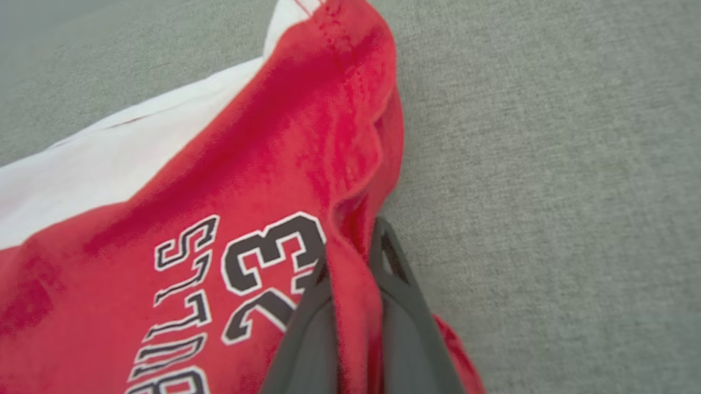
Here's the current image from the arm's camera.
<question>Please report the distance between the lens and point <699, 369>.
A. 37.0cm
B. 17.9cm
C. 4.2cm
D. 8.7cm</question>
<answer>D</answer>
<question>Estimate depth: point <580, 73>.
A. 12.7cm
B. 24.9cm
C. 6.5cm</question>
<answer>A</answer>
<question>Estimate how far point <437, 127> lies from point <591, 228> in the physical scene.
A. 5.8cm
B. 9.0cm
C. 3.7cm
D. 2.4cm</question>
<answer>A</answer>
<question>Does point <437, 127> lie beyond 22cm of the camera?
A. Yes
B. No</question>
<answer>B</answer>
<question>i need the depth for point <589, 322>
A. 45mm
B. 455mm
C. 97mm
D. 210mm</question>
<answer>C</answer>
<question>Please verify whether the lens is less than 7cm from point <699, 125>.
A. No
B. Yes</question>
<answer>A</answer>
